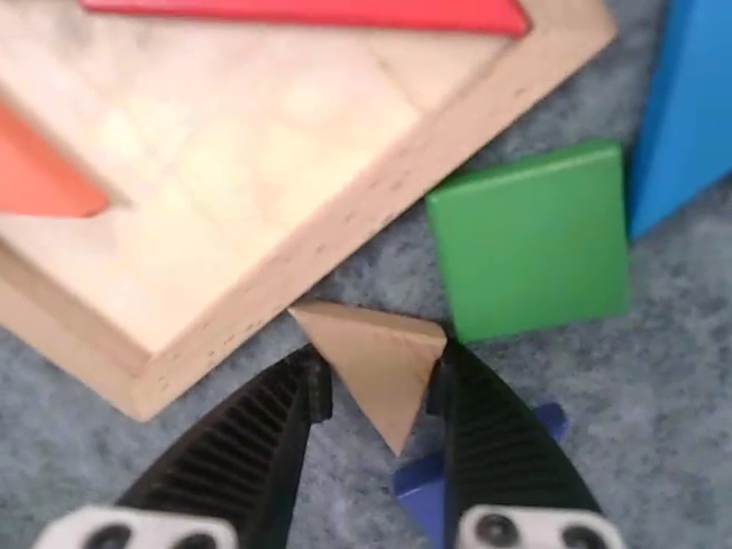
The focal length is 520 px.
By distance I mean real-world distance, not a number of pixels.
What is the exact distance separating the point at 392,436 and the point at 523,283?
0.163 ft

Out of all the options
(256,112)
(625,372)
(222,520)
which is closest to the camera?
(222,520)

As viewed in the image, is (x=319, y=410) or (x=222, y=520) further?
(x=319, y=410)

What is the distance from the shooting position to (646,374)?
0.411ft

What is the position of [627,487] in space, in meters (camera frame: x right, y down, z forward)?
(0.072, 0.059, 0.142)

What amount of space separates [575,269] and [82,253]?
10.0 cm

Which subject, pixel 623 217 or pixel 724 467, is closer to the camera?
pixel 623 217

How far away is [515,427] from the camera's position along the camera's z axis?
0.096 metres

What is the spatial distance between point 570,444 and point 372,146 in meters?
0.093

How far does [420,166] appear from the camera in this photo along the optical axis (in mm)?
94

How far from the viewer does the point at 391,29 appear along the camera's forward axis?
0.294 ft

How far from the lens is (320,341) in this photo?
0.369 feet

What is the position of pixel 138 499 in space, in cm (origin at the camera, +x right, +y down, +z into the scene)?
(-3.3, 3.4, 7.8)

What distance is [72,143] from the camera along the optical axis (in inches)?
3.89

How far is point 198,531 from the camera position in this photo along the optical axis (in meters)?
0.072

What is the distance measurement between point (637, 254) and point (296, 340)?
7.7 centimetres

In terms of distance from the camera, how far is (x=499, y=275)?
0.104m
